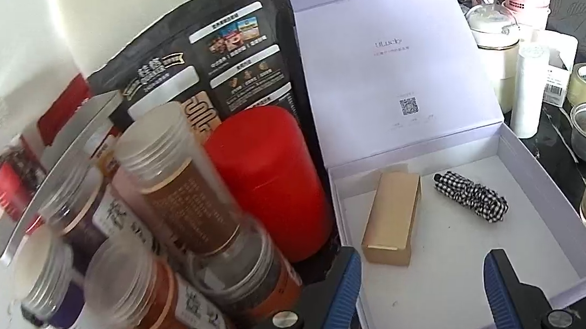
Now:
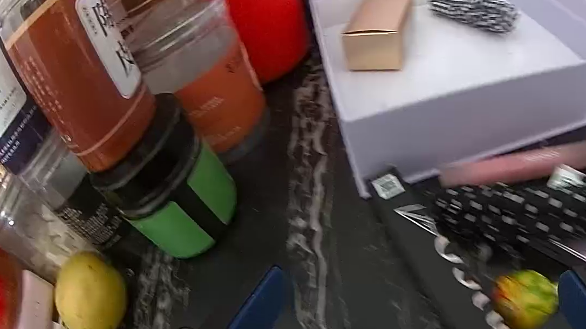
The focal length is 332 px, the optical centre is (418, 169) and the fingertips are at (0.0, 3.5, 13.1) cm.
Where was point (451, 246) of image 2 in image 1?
out of view
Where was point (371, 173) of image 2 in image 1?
out of view
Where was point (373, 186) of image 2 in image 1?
out of view
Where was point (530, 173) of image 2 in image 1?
out of view
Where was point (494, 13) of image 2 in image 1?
[488, 205]
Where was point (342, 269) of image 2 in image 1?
out of view
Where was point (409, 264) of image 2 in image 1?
out of view
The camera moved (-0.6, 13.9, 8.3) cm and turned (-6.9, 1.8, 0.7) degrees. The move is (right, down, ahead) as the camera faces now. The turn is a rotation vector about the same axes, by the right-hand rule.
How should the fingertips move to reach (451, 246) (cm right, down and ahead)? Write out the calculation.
In image 1: out of view, so can't triangulate
Depth by eye: about 14.4 cm
Right of the camera = (x - centre x) * depth / focal length = (451 - 418) * 14.4 / 332 = 1.4 cm
Down from the camera = (y - centre y) * depth / focal length = (246 - 169) * 14.4 / 332 = 3.3 cm
Offset = (right, down, depth) - fingertips = (1.4, 3.3, 14.4) - (0.0, 3.5, 13.1) = (1.4, -0.2, 1.3) cm
Between the fingers? maybe
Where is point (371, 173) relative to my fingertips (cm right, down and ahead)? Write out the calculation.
In image 1: out of view, so can't triangulate
Depth by eye: about 18.1 cm
Right of the camera = (x - centre x) * depth / focal length = (371 - 418) * 18.1 / 332 = -2.6 cm
Down from the camera = (y - centre y) * depth / focal length = (173 - 169) * 18.1 / 332 = 0.2 cm
Offset = (right, down, depth) - fingertips = (-2.6, 0.2, 18.1) - (0.0, 3.5, 13.1) = (-2.6, -3.3, 5.0) cm
Between the fingers? no
